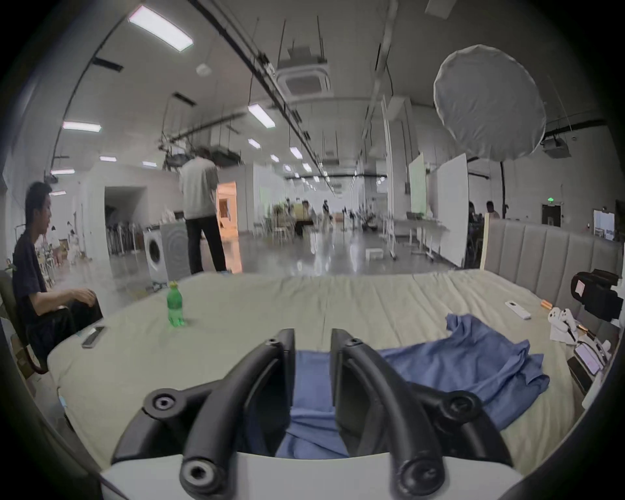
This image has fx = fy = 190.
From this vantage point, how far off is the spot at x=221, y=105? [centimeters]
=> 441.1 cm.
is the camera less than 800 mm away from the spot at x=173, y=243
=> No.
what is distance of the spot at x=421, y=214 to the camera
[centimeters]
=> 335.3 cm.
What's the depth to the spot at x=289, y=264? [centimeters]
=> 331.6 cm.
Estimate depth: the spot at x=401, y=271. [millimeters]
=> 2559 mm.
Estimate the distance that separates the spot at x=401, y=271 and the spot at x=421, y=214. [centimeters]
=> 159.7 cm.
